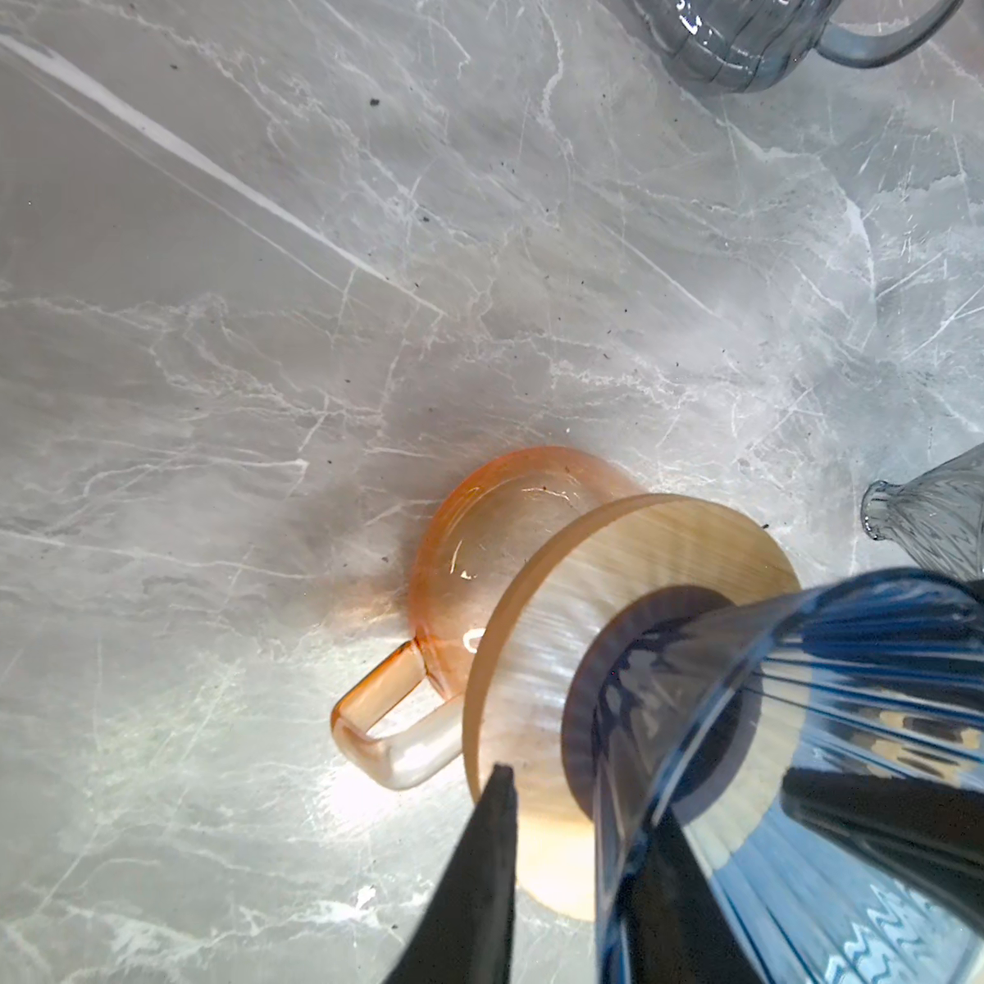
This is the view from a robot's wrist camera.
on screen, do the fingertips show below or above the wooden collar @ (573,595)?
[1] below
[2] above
1
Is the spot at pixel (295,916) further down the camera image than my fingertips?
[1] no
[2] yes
2
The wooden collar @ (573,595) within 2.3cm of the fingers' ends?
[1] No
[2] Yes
1
